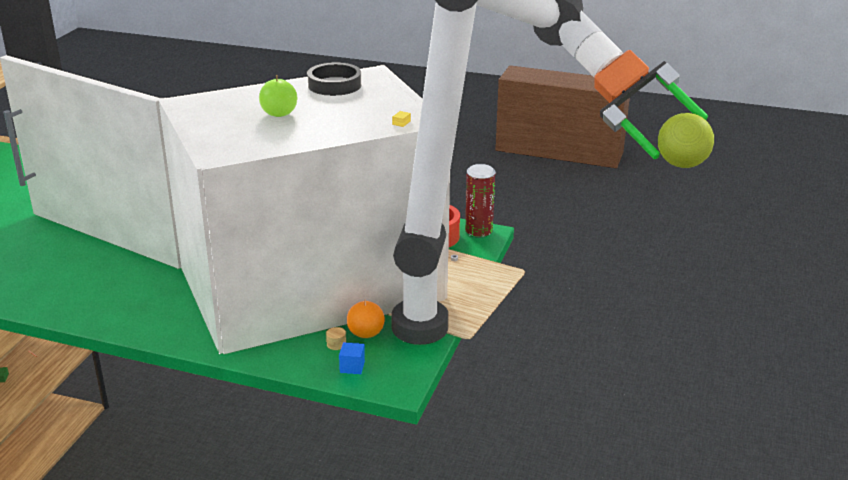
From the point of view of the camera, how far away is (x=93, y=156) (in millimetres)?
1804

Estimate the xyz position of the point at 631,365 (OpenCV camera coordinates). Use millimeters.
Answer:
(641, 387, 3111)

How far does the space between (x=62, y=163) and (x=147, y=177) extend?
0.731ft

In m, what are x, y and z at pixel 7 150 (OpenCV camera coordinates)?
(-0.929, -0.200, 2.248)

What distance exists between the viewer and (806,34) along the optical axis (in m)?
4.675

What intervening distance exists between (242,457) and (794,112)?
129.85 inches

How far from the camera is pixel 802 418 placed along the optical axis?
9.514ft

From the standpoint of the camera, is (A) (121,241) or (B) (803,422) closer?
(A) (121,241)

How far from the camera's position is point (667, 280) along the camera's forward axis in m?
3.531

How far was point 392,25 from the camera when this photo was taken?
526.2 cm

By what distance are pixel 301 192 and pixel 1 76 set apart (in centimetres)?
116.7

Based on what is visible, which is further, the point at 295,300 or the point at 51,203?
the point at 51,203

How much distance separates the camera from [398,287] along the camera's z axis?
168.2cm

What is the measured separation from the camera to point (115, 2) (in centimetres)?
569.0

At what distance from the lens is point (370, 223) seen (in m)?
1.598

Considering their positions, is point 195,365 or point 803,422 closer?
point 195,365

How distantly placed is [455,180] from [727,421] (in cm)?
168.0

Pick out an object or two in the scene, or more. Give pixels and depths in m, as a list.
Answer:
- cylinder (335, 338): 1.604 m
